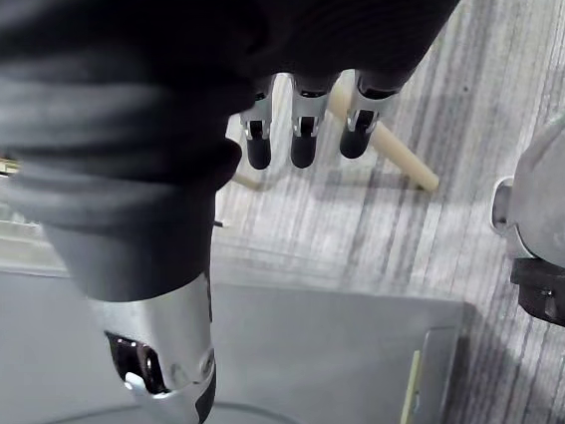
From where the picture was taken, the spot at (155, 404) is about 0.074 m away.
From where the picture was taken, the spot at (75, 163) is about 0.049 m away.
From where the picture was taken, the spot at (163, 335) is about 0.066 m away.
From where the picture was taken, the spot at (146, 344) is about 0.066 m away.
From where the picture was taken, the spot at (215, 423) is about 0.147 m away.
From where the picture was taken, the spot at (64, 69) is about 0.042 m away.
